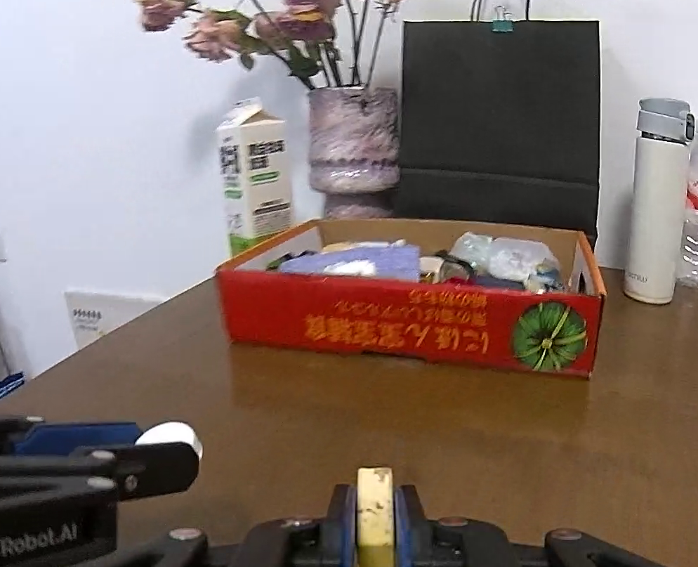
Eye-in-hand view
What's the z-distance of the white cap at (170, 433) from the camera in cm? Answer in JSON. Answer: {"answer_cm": 19.0}
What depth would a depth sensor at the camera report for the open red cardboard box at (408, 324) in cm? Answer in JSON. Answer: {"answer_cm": 41.2}
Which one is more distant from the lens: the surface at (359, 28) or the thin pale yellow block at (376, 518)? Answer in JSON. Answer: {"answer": "surface at (359, 28)"}
